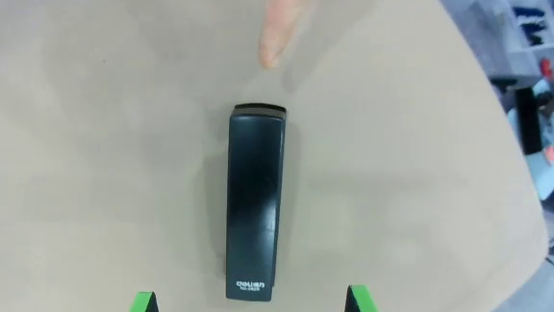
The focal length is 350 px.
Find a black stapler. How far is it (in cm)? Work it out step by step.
Pixel: (254, 214)
Opposite edges: (227, 201), (280, 203)
Span in pixels = sqrt((280 - 227)^2 + (203 - 201)^2) = 53 px
Actual span ≈ 2.8 cm
Distance from the camera = focal length * actual span / span in pixels = 350 * 2.8 / 53 = 18.5 cm
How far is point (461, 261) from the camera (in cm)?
23.0
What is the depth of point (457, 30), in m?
0.198
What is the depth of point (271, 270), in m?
0.195
